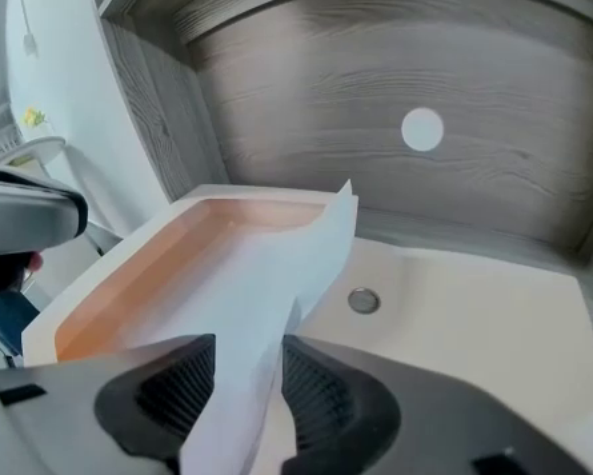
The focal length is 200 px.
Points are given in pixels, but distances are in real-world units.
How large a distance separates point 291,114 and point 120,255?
0.897 feet

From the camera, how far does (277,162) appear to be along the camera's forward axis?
30.3 cm

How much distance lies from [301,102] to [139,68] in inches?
8.52

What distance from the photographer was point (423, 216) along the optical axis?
26.8cm

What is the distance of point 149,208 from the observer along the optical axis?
58.2cm

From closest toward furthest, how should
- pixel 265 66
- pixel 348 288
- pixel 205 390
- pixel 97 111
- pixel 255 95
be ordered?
1. pixel 205 390
2. pixel 348 288
3. pixel 265 66
4. pixel 255 95
5. pixel 97 111

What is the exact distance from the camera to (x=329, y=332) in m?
0.164

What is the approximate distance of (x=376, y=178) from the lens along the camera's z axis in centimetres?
26.4

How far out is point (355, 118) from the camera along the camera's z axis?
22.6cm

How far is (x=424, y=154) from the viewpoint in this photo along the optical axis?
22.2 cm

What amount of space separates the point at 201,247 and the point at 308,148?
20.0 cm

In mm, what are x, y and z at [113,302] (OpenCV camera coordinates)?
(-179, 67, 144)

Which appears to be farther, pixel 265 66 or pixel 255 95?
pixel 255 95

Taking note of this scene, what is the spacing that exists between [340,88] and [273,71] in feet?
0.289

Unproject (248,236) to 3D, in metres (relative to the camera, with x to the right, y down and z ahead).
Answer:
(-0.062, -0.001, 0.256)

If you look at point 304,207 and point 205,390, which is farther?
point 304,207

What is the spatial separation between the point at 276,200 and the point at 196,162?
0.535 feet

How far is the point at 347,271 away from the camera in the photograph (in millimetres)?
208

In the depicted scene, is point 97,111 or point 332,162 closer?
point 332,162

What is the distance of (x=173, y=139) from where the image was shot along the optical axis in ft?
0.773

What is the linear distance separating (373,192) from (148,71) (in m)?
0.346

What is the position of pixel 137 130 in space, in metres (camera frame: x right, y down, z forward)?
(-0.193, -0.140, 0.186)

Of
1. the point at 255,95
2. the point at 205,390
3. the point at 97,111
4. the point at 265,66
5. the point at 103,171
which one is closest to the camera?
the point at 205,390
